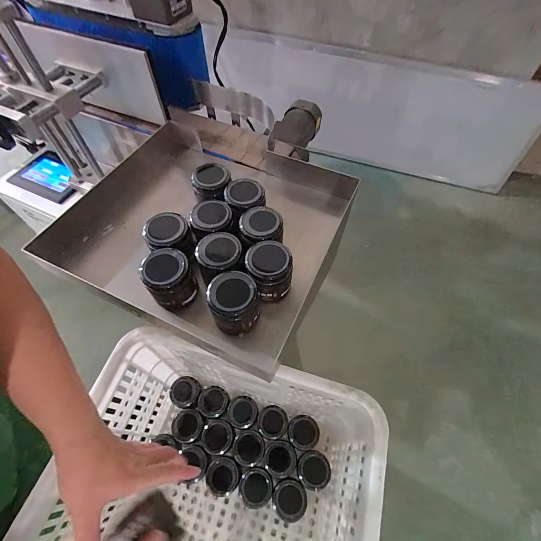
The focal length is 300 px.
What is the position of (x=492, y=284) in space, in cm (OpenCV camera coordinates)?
(89.8, 5.5, 120.0)

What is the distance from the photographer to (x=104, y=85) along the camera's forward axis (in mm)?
613

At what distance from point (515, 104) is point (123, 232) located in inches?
59.66

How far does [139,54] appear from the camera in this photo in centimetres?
53.2

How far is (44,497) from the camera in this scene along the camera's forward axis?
377 millimetres

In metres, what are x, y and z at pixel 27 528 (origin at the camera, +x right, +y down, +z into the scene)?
(-0.296, 0.314, 0.361)

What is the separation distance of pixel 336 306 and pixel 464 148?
39.24 inches

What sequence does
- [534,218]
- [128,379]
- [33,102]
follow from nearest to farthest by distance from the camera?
[128,379] → [33,102] → [534,218]

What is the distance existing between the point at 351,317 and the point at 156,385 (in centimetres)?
73.4

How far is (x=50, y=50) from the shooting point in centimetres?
59.8

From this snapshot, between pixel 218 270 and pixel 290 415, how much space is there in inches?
16.93

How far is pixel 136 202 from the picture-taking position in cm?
54.1

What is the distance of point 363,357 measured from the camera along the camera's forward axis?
1.035 m

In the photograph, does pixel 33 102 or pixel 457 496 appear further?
pixel 457 496

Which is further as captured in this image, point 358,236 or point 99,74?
point 358,236

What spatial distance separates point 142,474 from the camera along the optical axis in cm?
33.2

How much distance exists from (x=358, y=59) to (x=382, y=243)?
2.430 feet

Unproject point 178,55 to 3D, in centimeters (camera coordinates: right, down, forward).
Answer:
(-18.9, -44.3, 61.1)

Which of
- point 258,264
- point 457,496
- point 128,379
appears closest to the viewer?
point 258,264

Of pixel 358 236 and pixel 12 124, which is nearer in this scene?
pixel 12 124

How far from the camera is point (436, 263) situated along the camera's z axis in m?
1.293

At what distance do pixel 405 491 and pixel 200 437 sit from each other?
2.229 ft

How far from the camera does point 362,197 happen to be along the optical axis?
156.5cm
